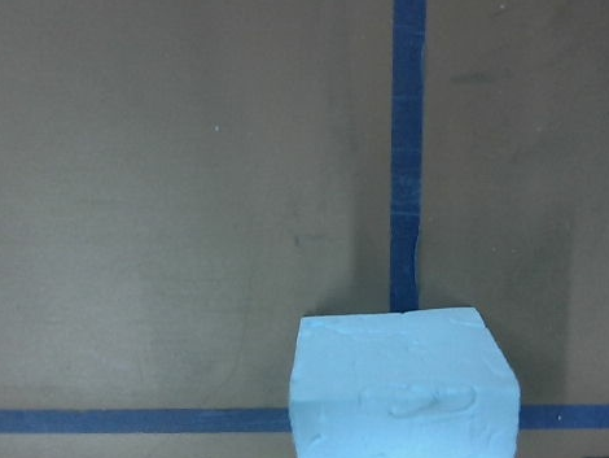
> Please determine how far apart point (64, 405) and point (332, 454) are. I need it in metres. No need to be exact. Format: JSON
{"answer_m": 0.12}
> Quick sanity check: point (47, 334) more than 0.3m out from the camera? Format: JSON
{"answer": false}
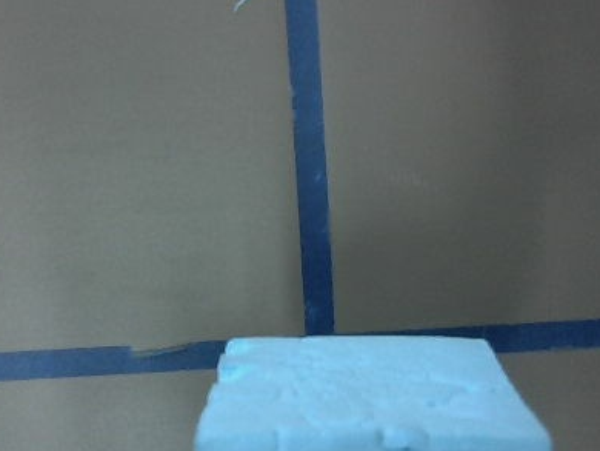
> Please determine how far apart point (319, 384) and point (262, 100) are. I need it in metres. No need to be exact. Format: JSON
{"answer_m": 0.11}
> Quick sanity check: point (154, 247) more than 0.2m out from the camera? Format: JSON
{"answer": true}
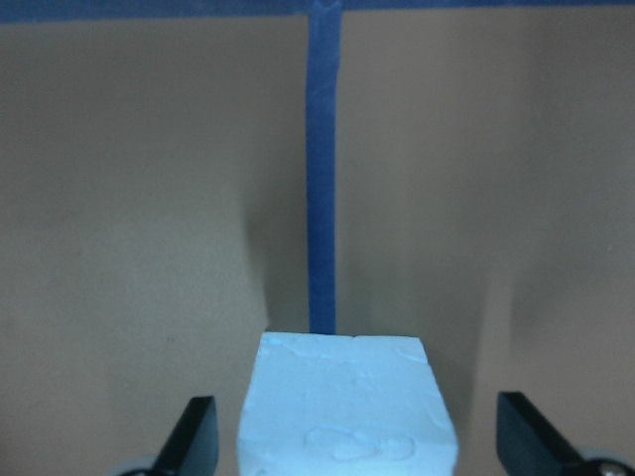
> Please determine how far apart point (405, 117) and point (272, 451) are. I need it in metres. No need to be exact. Format: JSON
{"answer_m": 0.11}
> Quick sanity check: point (37, 253) more than 0.1m out from the camera? Format: JSON
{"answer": true}
